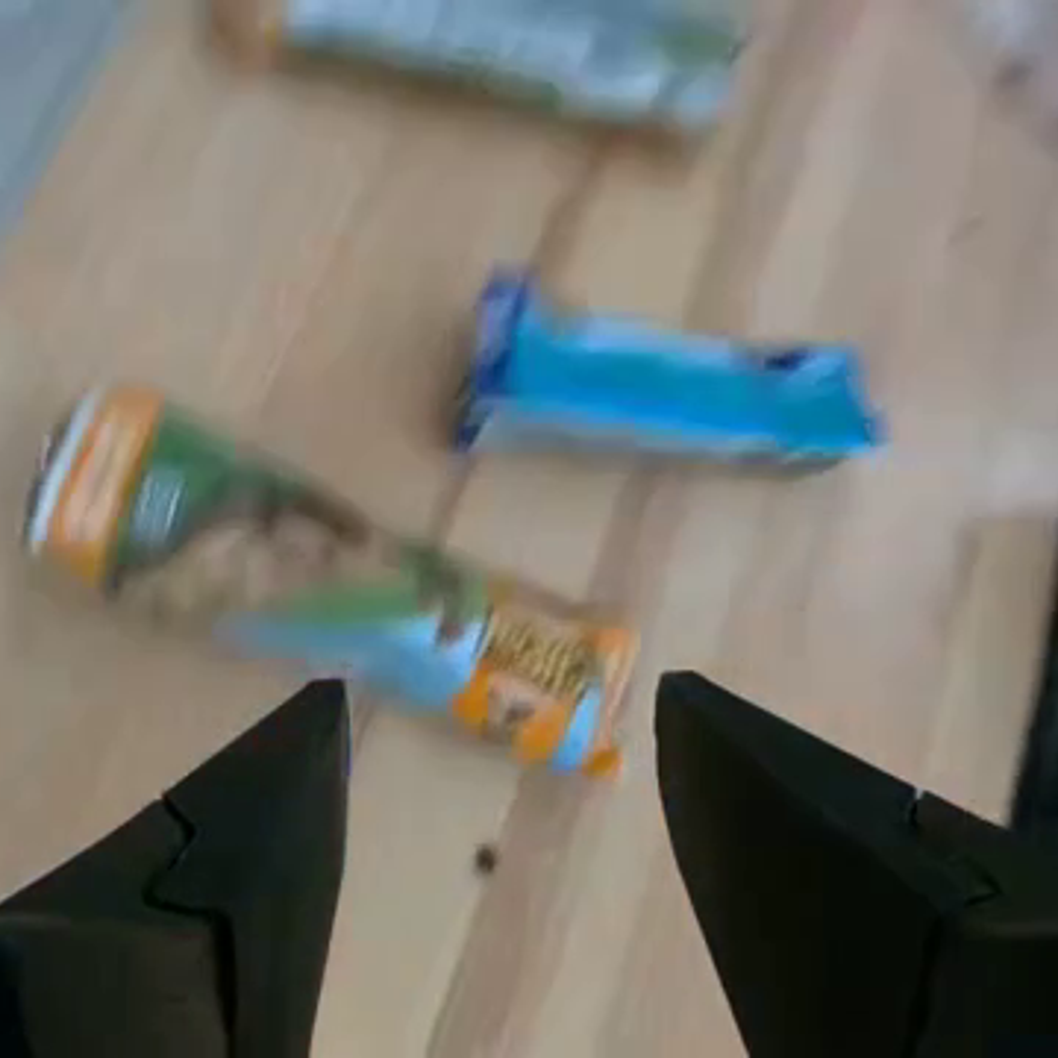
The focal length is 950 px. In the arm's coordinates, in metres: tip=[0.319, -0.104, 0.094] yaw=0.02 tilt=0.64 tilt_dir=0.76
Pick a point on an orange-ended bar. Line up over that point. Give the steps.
Orange-ended bar: at (330, 577)
Going straight down, the gripper lands at: (213, 658)
Gap right in the image: about 0.020 m
Gap up in the image: about 0.018 m
Image right, in the arm's axes = (cos(yaw), sin(yaw)) = (cos(0.02), sin(0.02)) = (1.000, 0.020)
Image up, in the arm's axes = (-sin(yaw), cos(yaw)) = (-0.020, 1.000)
Move = gap right * image right + gap up * image up = 0.020 * (1.000, 0.020) + 0.018 * (-0.020, 1.000) = (0.020, 0.018) m
New position = tip + move = (0.319, -0.104) + (0.020, 0.018) = (0.339, -0.086) m
Length of the move = sqrt(0.020^2 + 0.018^2) = 0.027 m
Lined up before the move (within 0.02 m)? 0.027 >= 0.02, so no
